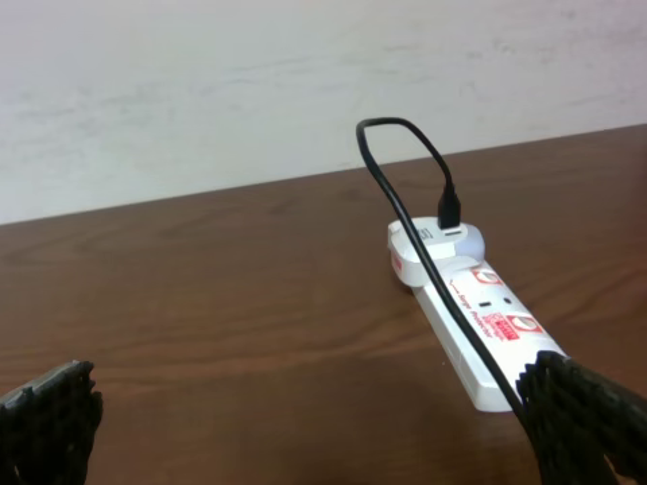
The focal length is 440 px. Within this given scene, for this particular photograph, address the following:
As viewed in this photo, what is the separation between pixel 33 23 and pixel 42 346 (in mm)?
375

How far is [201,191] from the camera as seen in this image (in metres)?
0.61

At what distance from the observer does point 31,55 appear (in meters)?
0.50

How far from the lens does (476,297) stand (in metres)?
0.32

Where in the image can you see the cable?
(394, 200)

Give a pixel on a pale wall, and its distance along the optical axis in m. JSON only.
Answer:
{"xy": [274, 93], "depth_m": 0.562}

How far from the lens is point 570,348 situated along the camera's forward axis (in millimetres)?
314

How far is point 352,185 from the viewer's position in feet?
1.90

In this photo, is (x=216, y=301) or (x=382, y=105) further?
(x=382, y=105)

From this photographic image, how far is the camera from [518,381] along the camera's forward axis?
25.7 centimetres

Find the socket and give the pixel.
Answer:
[479, 317]

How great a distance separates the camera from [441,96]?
1.954 feet

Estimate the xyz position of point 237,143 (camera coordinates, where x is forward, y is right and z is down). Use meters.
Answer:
(0.588, -0.117, -0.135)

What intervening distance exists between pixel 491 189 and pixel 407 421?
0.34 m

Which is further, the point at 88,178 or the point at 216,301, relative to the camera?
the point at 88,178

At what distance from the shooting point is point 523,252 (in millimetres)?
415

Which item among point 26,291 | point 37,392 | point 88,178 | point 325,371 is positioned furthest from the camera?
point 88,178

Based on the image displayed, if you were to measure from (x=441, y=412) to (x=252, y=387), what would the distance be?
12.8cm

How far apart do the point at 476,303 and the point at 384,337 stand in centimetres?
7.1

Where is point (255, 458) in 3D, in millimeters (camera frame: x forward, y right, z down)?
(262, -41, 131)
